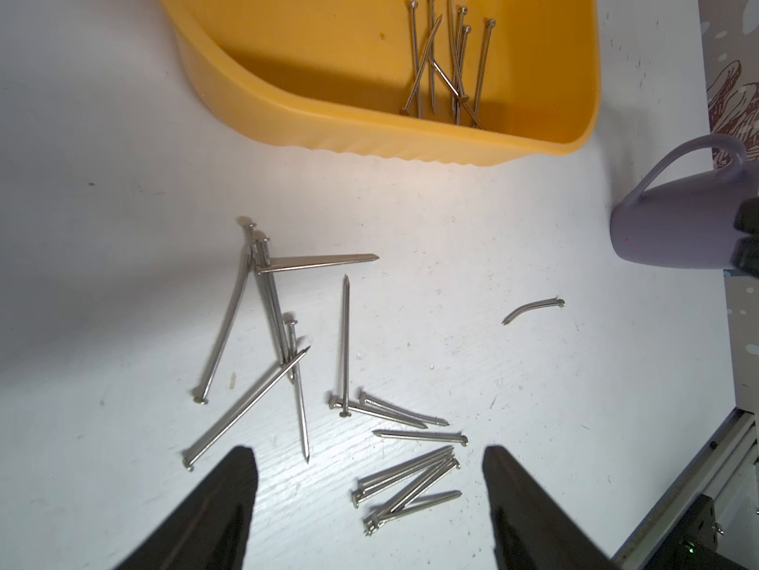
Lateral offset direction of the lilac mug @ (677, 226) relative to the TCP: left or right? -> right
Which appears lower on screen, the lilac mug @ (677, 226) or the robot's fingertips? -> the robot's fingertips
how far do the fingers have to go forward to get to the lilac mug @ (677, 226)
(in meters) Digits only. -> 0.202
